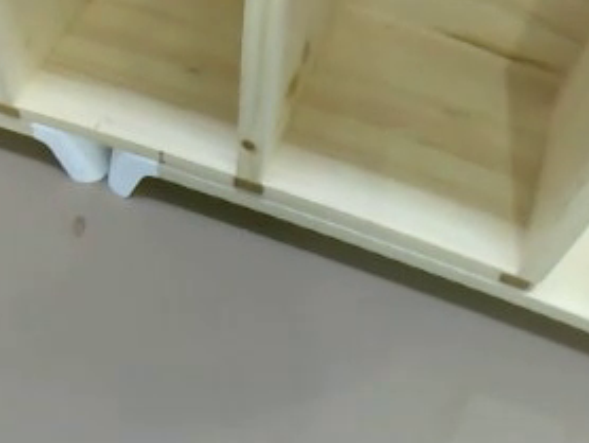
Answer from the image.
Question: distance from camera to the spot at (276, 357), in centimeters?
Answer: 52.0 centimeters.

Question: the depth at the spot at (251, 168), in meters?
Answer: It's about 0.501 meters away.

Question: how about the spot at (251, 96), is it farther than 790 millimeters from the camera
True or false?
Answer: false

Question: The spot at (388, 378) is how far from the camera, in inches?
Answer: The spot at (388, 378) sits about 20.4 inches away.

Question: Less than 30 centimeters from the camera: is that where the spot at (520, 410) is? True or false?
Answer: false

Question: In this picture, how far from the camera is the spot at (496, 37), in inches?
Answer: It's roughly 22.4 inches from the lens.

